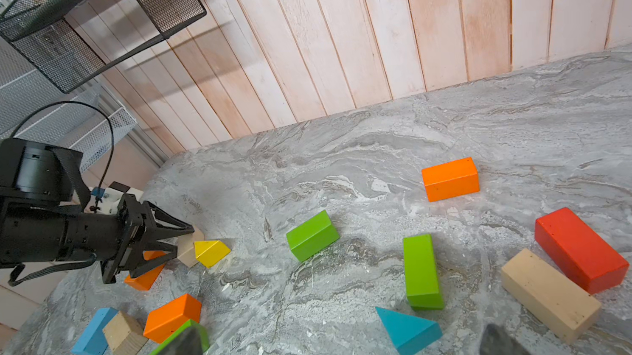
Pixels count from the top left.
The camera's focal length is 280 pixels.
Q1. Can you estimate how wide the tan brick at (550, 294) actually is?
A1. 4 centimetres

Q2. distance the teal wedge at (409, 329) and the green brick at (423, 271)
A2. 5 centimetres

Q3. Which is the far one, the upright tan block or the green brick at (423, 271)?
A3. the upright tan block

